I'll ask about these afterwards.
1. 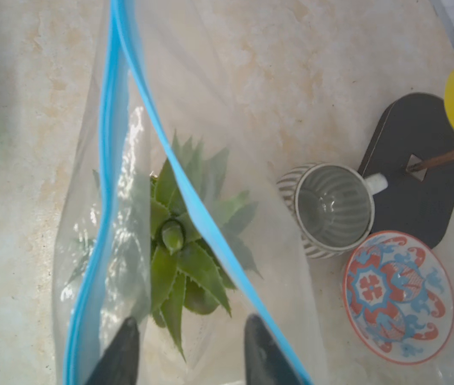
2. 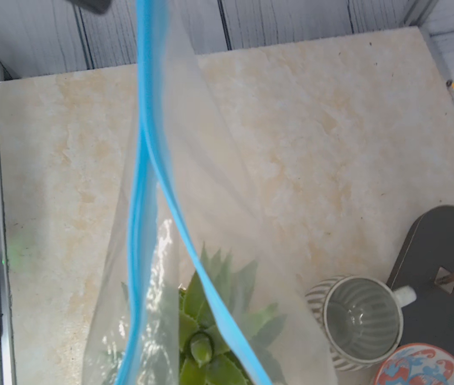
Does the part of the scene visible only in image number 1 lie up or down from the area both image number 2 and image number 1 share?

down

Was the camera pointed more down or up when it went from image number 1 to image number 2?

up

